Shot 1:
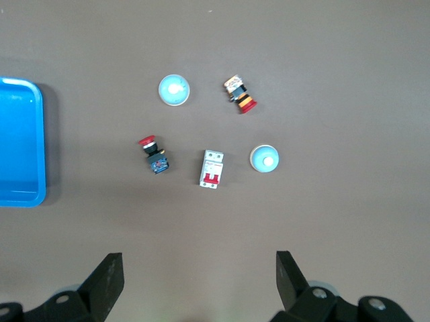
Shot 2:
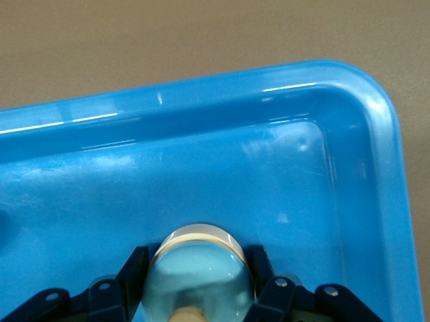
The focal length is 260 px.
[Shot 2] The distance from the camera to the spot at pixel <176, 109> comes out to one hundred twenty-four millimetres.
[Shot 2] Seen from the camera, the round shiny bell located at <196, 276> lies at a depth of one hundred twenty-three millimetres.
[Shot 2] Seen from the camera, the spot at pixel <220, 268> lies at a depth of one hundred twenty-six millimetres.
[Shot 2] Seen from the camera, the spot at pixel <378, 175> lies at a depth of one hundred twenty-three millimetres.
